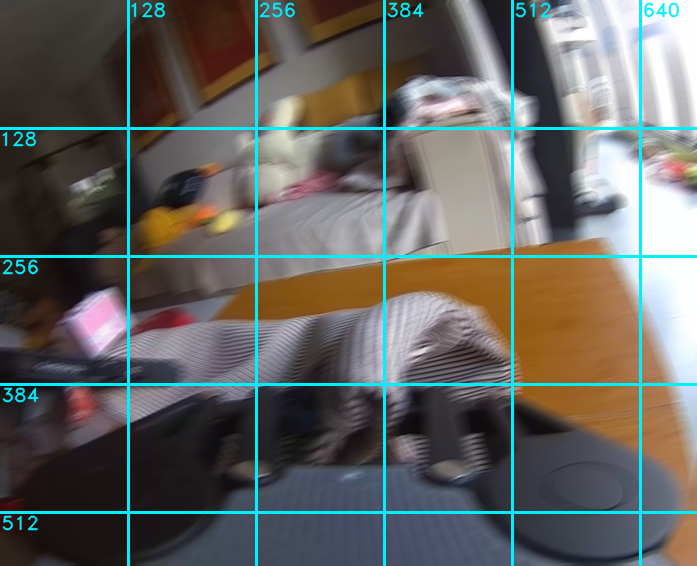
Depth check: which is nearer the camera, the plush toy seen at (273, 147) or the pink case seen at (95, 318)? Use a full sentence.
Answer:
In this photo, of the plush toy seen at (273, 147) and the pink case seen at (95, 318), the one closer to the camera is the pink case.
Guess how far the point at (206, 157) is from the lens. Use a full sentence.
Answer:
The scene depth at the point at (206, 157) is 2.20 m.
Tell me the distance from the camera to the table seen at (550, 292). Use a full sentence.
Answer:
The estimated depth of the table seen at (550, 292) from the camera is 0.31 m.
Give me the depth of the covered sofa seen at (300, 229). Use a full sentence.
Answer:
From the look of it, the covered sofa seen at (300, 229) is 1.23 m from the camera.
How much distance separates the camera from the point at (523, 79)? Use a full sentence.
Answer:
From the lens, the point at (523, 79) is about 1.07 m away.
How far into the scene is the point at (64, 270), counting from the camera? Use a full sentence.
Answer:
The camera is separated from the point at (64, 270) by 2.00 m.
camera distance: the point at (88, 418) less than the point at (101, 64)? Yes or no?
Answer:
yes
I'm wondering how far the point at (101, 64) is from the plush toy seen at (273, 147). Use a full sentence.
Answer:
A straight line from the plush toy seen at (273, 147) to the point at (101, 64) would be 2.37 m long.
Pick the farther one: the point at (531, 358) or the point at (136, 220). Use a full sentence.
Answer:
Between the point at (531, 358) and the point at (136, 220), the more distant from the lens is the point at (136, 220).
